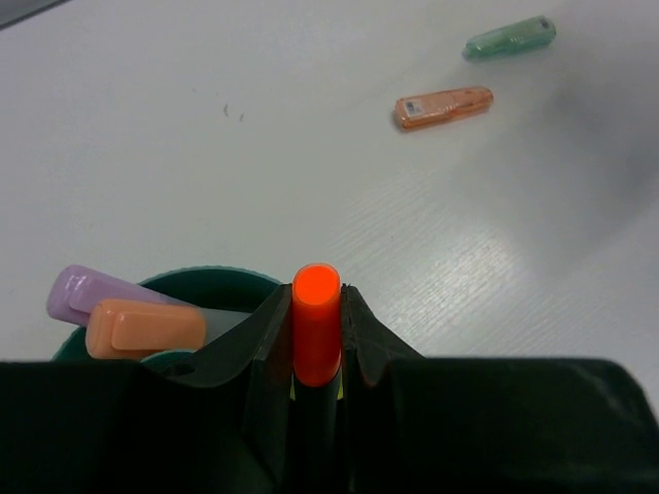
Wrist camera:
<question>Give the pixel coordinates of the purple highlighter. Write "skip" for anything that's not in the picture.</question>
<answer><77, 293></answer>
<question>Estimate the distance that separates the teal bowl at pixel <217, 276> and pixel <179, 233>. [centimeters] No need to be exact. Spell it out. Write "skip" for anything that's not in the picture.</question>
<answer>twelve centimetres</answer>
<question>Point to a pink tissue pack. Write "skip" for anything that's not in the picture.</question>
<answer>skip</answer>
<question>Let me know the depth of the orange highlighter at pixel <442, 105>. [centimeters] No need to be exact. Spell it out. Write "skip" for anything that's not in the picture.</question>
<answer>thirty-three centimetres</answer>
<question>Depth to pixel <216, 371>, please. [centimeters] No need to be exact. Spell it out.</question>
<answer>seven centimetres</answer>
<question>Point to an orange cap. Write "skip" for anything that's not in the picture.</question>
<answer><316, 328></answer>
